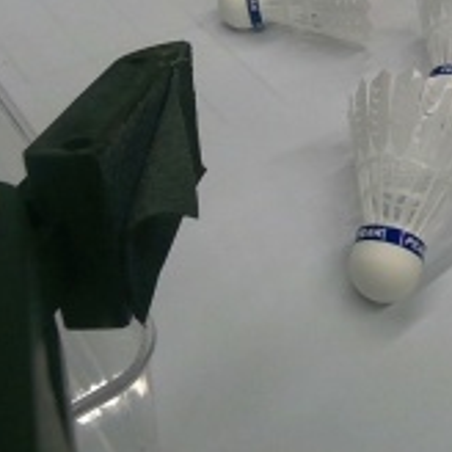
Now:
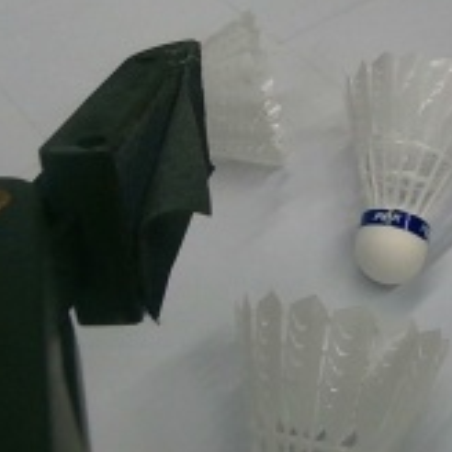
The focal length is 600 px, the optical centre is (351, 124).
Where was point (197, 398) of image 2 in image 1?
[306, 177]
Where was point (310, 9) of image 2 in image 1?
out of view
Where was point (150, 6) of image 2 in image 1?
out of view
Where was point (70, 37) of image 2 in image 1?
out of view
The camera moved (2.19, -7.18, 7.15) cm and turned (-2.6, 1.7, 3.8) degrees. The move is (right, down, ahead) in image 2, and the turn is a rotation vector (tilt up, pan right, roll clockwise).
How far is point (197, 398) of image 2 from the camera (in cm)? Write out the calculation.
Match in image 1: (306, 177)
Lens distortion: small
Corrected for the turn = (306, 177) rotated by (2.6, -1.7, -3.8) degrees = (291, 153)
Disparity in y = 153 - 398 = -245 px
Pixels from centre = 153 - 124 = 29 px
Depth = (focal length * move down - pixels from centre * move ahead) / disparity = (600 * (-7.18) - 29 * 7.15) / (-245) = (-4308 - 207.35) / (-245) = -4515.35 / (-245) = 18.4 cm
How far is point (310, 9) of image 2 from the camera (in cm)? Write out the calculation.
Match in image 1: out of view, so can't triangulate
Estimated depth ~ 33.4 cm
